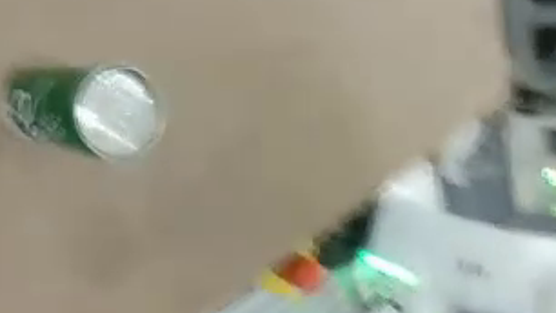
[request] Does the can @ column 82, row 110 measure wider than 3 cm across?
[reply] yes
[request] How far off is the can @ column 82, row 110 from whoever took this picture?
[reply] Maybe 33.9 cm.
